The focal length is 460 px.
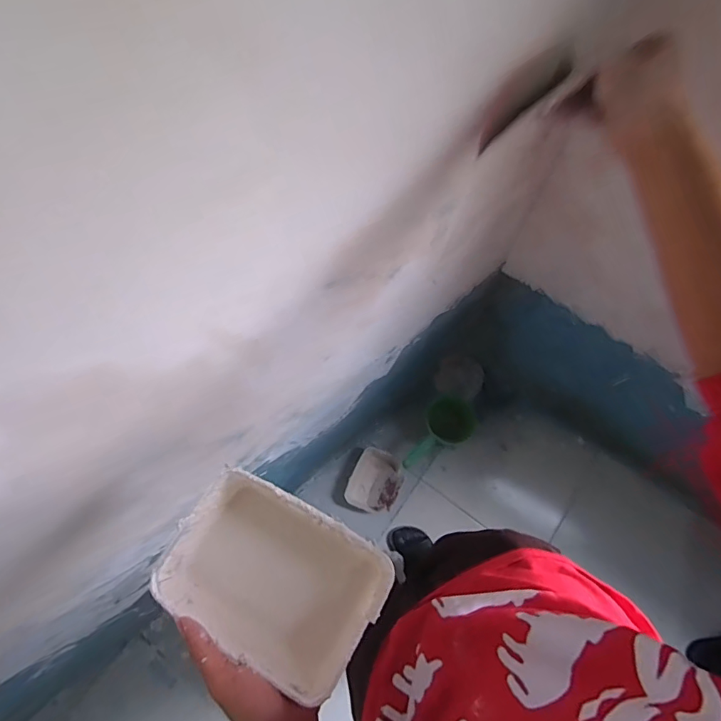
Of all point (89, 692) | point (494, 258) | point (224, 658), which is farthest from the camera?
point (89, 692)

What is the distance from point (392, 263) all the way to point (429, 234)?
0.188 ft

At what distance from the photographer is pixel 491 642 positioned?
378 mm

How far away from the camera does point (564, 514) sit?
1.39m

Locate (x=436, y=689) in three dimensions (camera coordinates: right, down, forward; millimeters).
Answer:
(65, 281, 391)

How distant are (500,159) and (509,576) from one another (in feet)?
1.46

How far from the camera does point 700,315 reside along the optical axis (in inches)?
14.01

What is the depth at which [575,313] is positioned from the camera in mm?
909

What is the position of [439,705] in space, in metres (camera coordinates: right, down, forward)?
(0.065, 0.282, 0.374)

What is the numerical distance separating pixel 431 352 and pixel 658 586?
884mm

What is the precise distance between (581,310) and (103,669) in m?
1.56

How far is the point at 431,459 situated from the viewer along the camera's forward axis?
1.35 meters

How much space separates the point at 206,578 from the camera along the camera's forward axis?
0.41 m

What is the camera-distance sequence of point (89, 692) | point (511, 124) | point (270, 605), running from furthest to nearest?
1. point (89, 692)
2. point (511, 124)
3. point (270, 605)

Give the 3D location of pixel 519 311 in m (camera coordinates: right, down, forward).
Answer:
(0.364, -0.112, 1.053)

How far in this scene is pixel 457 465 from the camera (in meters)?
1.40

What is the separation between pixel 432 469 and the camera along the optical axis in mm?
1368

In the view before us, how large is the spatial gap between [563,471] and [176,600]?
49.71 inches

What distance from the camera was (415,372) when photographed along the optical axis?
1.38 metres

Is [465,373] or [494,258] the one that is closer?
[494,258]

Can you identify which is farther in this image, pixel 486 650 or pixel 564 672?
pixel 486 650

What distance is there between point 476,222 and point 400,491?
91.3cm
